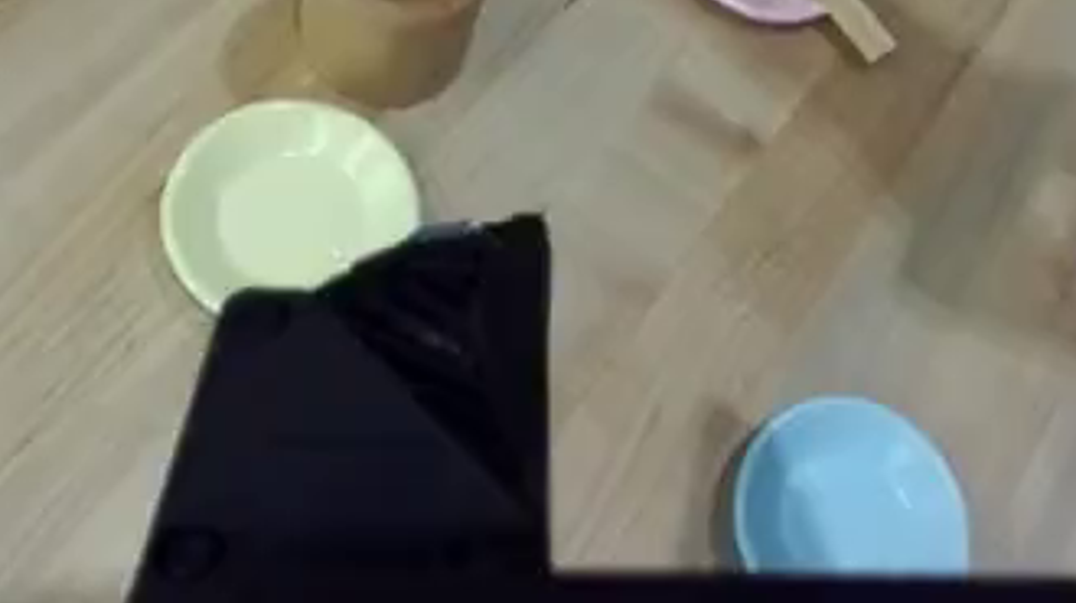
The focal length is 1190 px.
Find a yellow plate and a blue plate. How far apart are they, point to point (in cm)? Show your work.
Yellow plate: pixel (291, 193), depth ≈ 38.5 cm
Blue plate: pixel (849, 497), depth ≈ 38.4 cm
Offset across the image ≈ 20.5 cm
Depth offset = 38.5 − 38.4 = 0.1 cm
Distance = √(offset across the image² + depth offset²) = √(20.5² + 0.1²) = 20.5 cm
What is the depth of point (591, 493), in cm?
37.1
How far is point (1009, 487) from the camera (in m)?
0.403
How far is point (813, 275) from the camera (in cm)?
42.0
